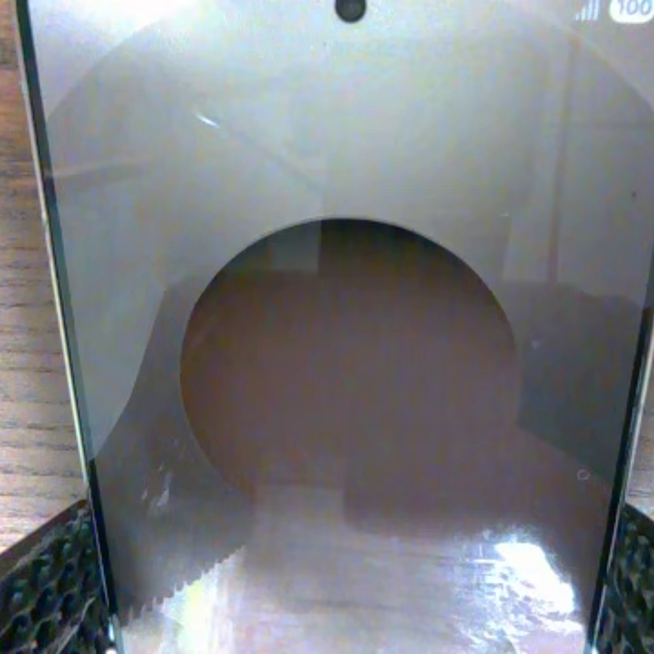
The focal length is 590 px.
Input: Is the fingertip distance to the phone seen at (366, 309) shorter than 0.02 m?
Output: no
